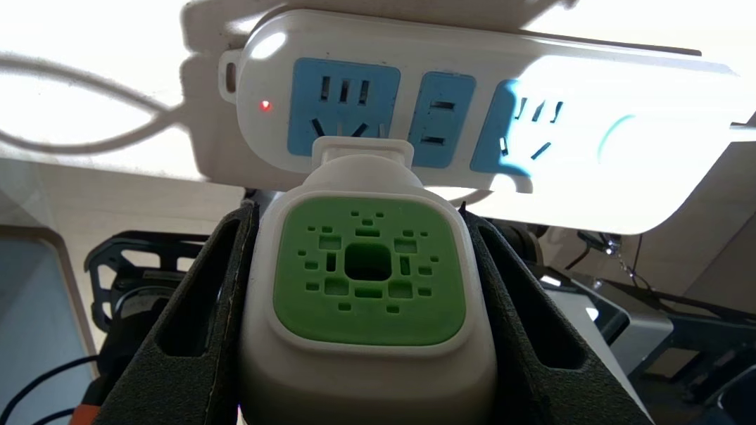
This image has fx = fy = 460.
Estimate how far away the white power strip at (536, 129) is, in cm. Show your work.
Real span ≈ 19.5 cm
Endpoints: (221, 92), (720, 151)
Apparent span = √((720 - 221)² + (151 - 92)²) = 502 px
Distance = focal length × real span / apparent span = 460 × 19.5 / 502 = 17.9 cm
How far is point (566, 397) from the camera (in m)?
0.069
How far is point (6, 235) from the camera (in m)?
1.266
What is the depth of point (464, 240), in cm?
8.8
